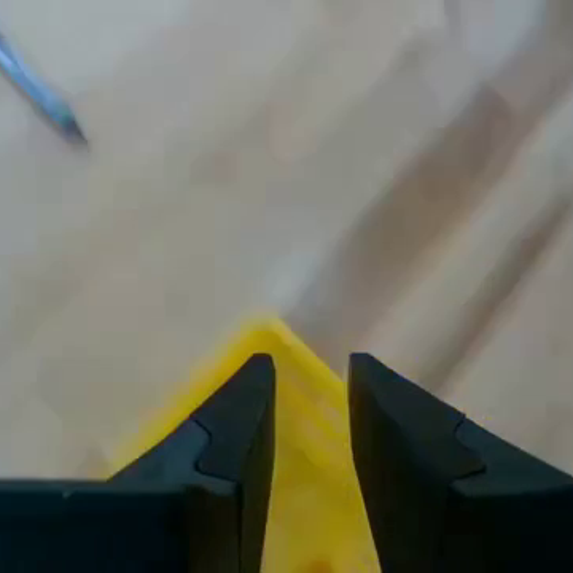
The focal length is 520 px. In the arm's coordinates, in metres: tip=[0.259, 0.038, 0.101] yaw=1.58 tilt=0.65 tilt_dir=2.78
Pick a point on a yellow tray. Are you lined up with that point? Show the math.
Yellow tray: at (317, 527)
Where the gripper would land if lowered vertically: (222, 402)
Offset right in the picture ≈ 0.041 m
Offset up in the picture ≈ -0.050 m
Picture right, in the arm's axes = (cos(yaw), sin(yaw)) = (cos(1.58), sin(1.58)) = (-0.009, 1.000)
Picture up, in the arm's axes = (-sin(yaw), cos(yaw)) = (-1.000, -0.009)
Move = offset right * picture right + offset up * picture up = 0.041 * (-0.009, 1.000) + (-0.050) * (-1.000, -0.009) = (0.050, 0.041) m
Goal = tip + move = (0.259, 0.038) + (0.050, 0.041) = (0.309, 0.079) m
Length of the move = sqrt(0.050^2 + 0.041^2) = 0.065 m
Lined up (within 0.02 m)? 0.065 >= 0.02, so no
